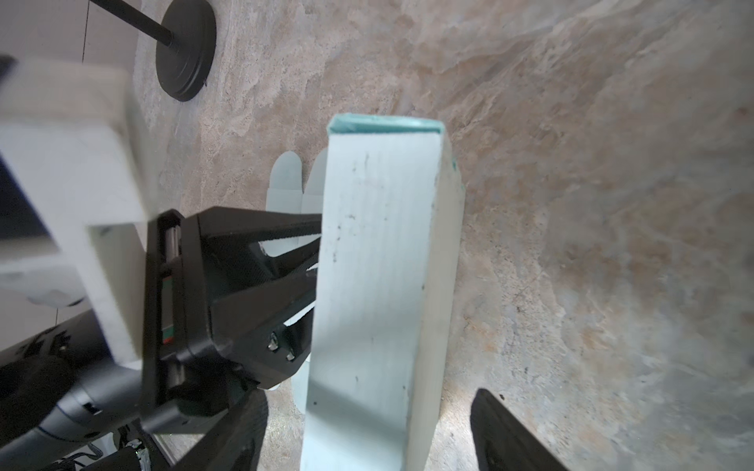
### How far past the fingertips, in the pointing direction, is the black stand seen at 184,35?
roughly 0.333 meters

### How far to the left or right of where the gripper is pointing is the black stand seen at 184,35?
0.208 meters left

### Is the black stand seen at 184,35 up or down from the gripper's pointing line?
up

